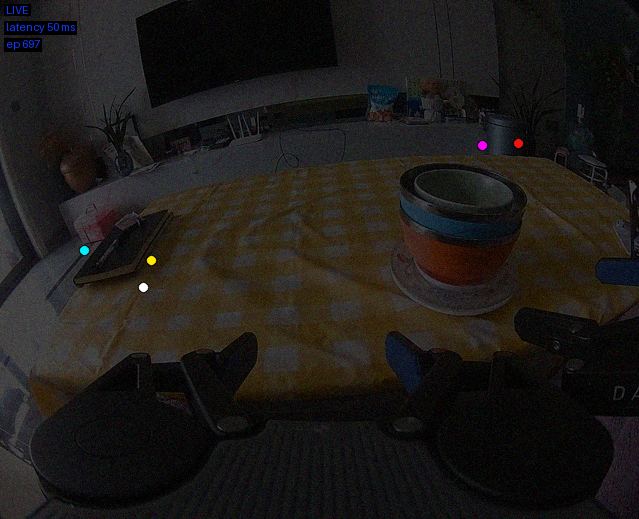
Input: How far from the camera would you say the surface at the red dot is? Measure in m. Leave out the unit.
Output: 1.37
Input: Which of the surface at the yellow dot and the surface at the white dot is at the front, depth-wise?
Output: surface at the white dot
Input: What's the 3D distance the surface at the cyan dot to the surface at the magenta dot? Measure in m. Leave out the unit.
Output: 2.71
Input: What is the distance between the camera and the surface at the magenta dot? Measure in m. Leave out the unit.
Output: 1.61
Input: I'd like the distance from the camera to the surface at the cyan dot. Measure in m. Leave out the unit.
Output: 1.54
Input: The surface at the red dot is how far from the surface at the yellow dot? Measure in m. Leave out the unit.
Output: 1.87
